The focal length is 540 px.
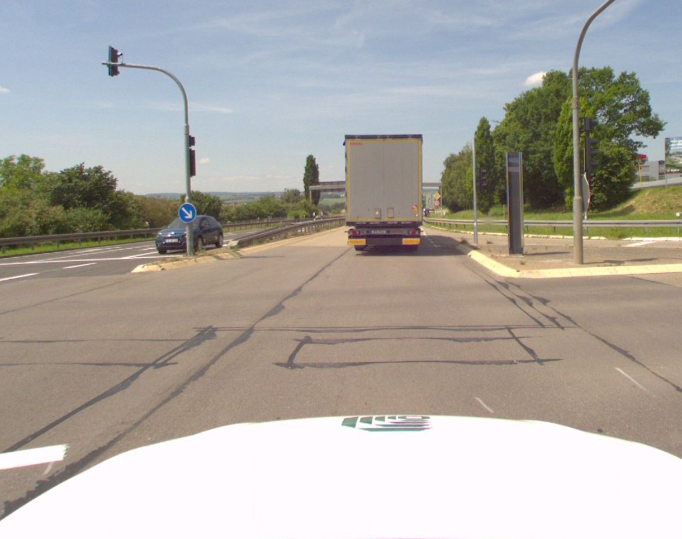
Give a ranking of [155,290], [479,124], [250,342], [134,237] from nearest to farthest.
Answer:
[250,342] → [155,290] → [134,237] → [479,124]

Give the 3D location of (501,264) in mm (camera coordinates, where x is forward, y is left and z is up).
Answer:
(13111, -3964, 129)

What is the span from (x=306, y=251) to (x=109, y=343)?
544 inches

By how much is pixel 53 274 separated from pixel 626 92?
45551mm

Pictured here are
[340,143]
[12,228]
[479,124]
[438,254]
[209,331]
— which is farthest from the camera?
[479,124]

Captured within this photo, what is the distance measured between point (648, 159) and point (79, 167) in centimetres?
4695

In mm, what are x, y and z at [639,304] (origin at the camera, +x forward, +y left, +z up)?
(8312, -4705, -539)

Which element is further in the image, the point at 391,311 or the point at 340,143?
the point at 340,143

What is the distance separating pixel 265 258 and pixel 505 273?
328 inches

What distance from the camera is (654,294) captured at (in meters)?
9.22

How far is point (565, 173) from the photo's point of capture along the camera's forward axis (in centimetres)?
3288

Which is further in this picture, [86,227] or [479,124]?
[479,124]

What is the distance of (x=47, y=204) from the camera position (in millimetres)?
39084

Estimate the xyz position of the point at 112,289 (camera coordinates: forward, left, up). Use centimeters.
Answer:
(1153, 461, -35)

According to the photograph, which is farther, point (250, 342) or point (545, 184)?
point (545, 184)

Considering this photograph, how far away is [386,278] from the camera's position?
476 inches

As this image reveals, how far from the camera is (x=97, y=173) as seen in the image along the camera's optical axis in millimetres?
40712

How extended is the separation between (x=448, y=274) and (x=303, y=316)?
18.0 ft

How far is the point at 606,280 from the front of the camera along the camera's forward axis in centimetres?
1110

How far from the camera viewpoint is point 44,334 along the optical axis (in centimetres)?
739

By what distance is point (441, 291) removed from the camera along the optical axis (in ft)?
33.1

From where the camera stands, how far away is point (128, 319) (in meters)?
8.22

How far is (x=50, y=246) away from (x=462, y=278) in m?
31.6
